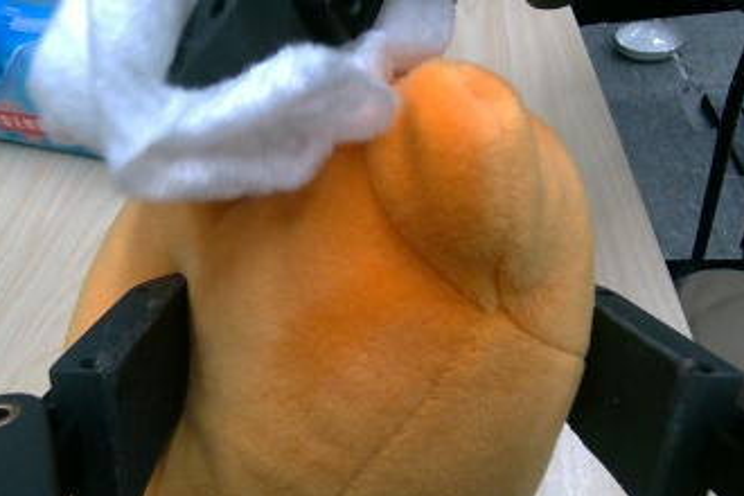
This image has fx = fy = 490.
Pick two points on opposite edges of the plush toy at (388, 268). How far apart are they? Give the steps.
Actual size ≈ 8.8 cm
Endpoints: (90, 270), (590, 267)
Apparent size = √((590 - 90)² + (270 - 267)²) = 500 px
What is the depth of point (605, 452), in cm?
7.7
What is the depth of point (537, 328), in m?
0.067
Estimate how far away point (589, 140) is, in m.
0.238
